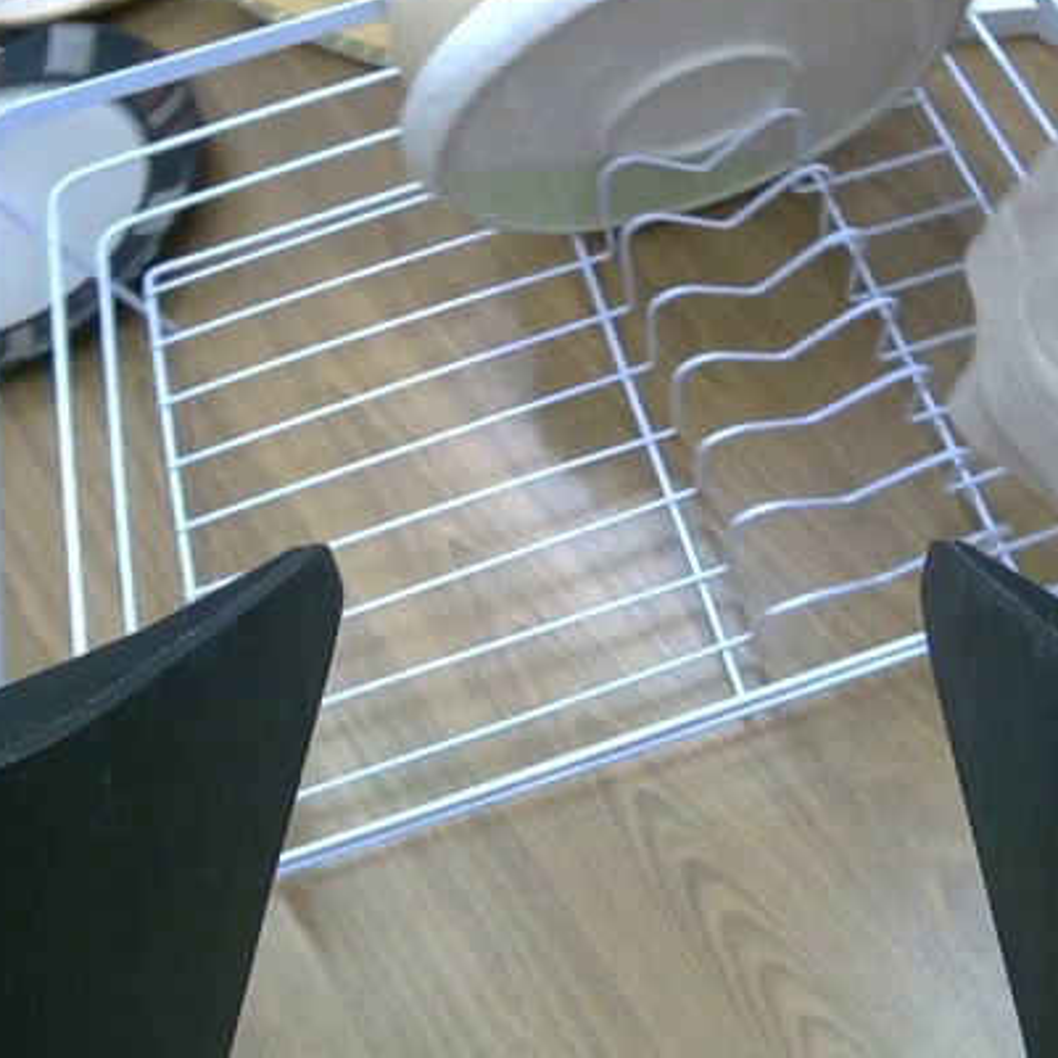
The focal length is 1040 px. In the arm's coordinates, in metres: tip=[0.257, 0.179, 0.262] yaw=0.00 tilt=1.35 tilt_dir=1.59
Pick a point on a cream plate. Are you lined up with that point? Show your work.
Cream plate: at (732, 1)
Going straight down, the gripper lands at: (710, 807)
Offset right in the picture ≈ 0.021 m
Offset up in the picture ≈ 0.209 m
Picture right, in the arm's axes = (cos(yaw), sin(yaw)) = (cos(0.00), sin(0.00)) = (1.000, 0.000)
Picture up, in the arm's axes = (-sin(yaw), cos(yaw)) = (0.000, 1.000)
Move = offset right × picture right + offset up × picture up = 0.021 × (1.000, 0.000) + 0.209 × (0.000, 1.000) = (0.021, 0.209) m
Goal = tip + move = (0.257, 0.179) + (0.021, 0.209) = (0.278, 0.388) m
Distance to move = √(0.021² + 0.209²) = 0.210 m
Lined up (within 0.02 m)? 0.210 ≥ 0.02, so no
